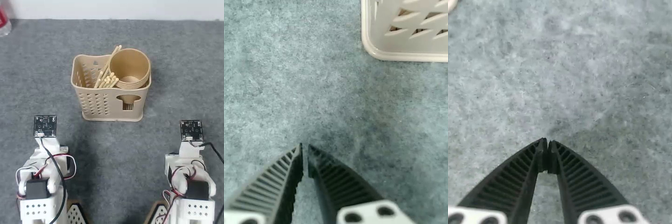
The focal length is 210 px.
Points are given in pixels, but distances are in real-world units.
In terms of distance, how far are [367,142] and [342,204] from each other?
3.03 inches

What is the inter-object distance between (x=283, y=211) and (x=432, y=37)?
0.449 ft

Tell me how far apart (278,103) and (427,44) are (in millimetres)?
112

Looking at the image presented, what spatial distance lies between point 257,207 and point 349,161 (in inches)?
3.24

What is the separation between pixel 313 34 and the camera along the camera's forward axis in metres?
0.159

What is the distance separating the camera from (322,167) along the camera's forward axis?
10.4cm

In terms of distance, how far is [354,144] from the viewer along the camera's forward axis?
0.499 feet

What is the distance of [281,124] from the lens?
14.8cm

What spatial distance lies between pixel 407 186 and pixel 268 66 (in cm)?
13.0

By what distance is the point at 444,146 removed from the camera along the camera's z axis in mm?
159

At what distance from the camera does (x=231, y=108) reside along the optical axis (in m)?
0.146

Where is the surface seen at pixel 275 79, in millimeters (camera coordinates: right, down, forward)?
(-44, -24, 152)

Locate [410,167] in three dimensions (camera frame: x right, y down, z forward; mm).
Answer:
(52, 39, 154)

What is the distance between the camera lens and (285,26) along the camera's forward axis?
0.517ft

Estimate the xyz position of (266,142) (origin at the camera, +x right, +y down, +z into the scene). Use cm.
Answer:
(-4.9, 2.1, 14.6)

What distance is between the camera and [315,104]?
15.3cm

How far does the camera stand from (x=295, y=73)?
15.4cm
